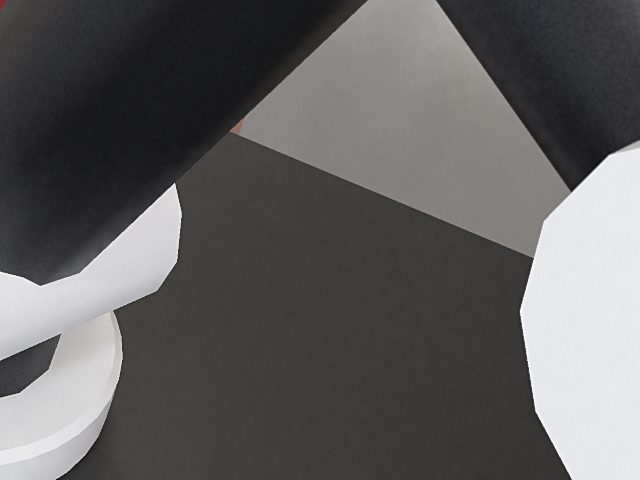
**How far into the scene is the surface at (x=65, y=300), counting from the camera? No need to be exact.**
Roughly 55cm.

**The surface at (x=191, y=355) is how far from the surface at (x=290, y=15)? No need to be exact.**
Roughly 33cm.

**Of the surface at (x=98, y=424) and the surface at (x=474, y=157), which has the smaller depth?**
The surface at (x=98, y=424).

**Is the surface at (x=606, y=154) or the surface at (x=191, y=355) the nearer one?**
The surface at (x=606, y=154).

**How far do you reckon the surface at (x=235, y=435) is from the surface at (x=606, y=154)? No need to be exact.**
Roughly 39cm.

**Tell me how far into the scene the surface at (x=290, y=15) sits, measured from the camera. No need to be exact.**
Roughly 38cm.

